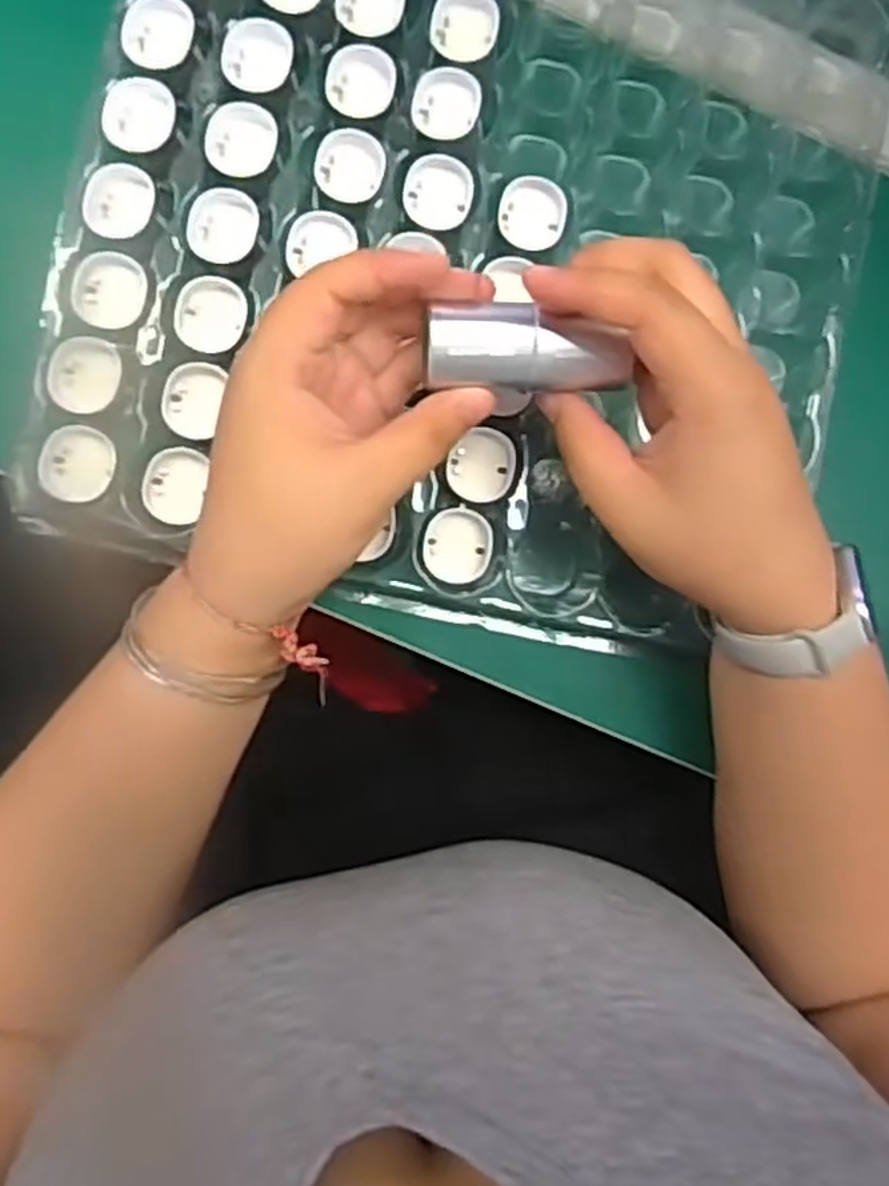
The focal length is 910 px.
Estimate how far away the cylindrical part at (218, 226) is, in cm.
37.6
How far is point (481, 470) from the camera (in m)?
0.380
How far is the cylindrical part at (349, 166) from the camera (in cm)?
38.4
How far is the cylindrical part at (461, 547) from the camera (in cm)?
38.3
